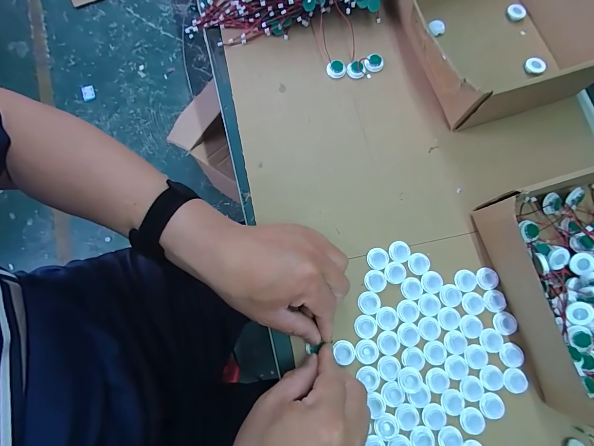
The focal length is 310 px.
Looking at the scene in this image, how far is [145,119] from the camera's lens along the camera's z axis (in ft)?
3.709

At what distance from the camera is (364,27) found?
0.391 m

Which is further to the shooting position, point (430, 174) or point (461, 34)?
point (461, 34)

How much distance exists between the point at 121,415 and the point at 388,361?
10.83 inches

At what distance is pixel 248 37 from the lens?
37.9 cm

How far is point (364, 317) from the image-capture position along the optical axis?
1.018 feet

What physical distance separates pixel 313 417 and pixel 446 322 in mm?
176

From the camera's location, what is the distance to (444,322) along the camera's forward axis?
312mm

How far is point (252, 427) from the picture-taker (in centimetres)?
22.4

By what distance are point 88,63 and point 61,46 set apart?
0.131 metres

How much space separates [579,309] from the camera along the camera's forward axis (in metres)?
0.294

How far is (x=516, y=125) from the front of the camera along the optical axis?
1.180ft

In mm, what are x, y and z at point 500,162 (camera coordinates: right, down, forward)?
(236, -70, 353)

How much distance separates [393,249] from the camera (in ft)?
1.067

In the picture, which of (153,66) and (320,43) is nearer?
(320,43)

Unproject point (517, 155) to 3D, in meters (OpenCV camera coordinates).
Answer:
(0.255, -0.078, 0.353)

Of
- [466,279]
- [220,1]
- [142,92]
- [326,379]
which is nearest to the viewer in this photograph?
[326,379]

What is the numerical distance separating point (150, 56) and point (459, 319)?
54.66 inches

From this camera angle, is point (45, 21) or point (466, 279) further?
point (45, 21)

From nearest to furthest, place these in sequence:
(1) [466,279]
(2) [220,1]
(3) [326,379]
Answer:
(3) [326,379], (1) [466,279], (2) [220,1]

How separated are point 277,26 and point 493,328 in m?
0.418

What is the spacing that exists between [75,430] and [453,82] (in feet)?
1.564

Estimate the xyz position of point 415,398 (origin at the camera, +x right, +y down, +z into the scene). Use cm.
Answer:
(11.5, 16.9, 29.4)
